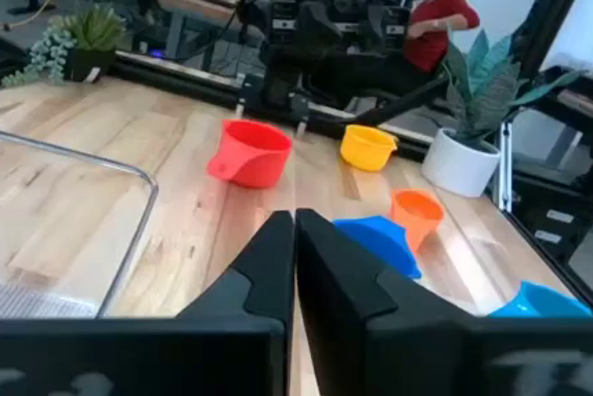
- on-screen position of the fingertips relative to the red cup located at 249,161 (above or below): below
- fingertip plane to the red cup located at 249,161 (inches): 14.6
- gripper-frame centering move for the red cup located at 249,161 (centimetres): left: 1.4, down: 12.6
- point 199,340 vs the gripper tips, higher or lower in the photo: lower
